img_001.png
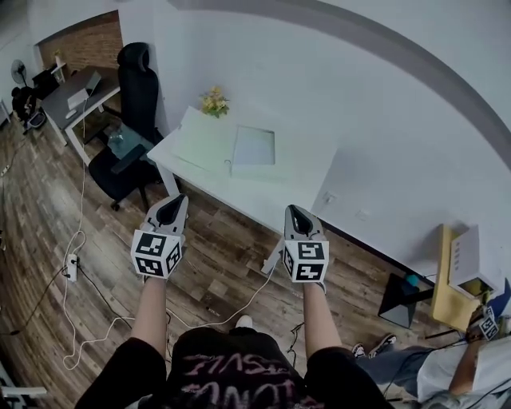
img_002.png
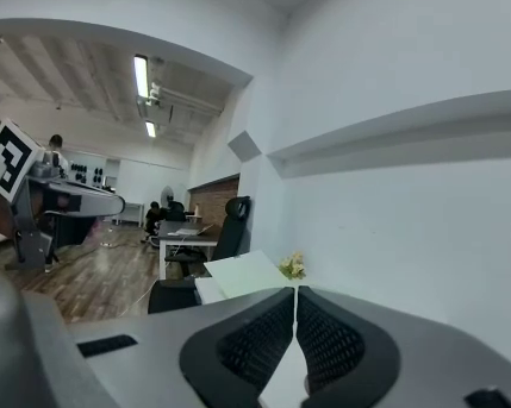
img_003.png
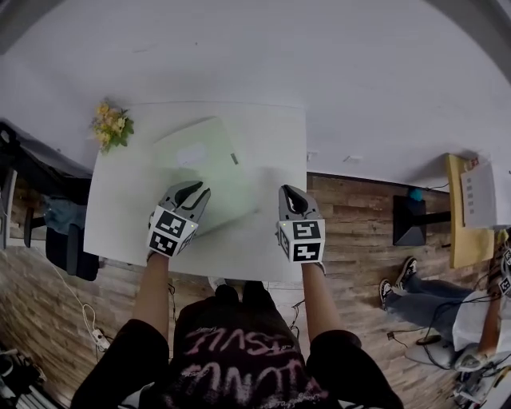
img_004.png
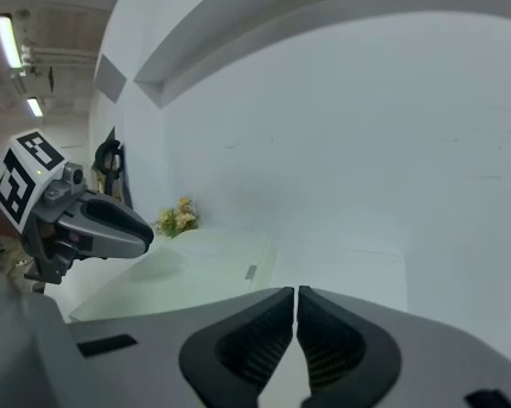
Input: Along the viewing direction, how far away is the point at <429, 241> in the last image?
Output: About 0.268 m.
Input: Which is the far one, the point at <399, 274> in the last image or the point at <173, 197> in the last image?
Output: The point at <173, 197> in the last image is the farther one.
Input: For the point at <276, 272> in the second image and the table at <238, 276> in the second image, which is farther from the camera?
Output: The farther one is the point at <276, 272> in the second image.
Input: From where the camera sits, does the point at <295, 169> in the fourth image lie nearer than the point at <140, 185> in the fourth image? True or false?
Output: True
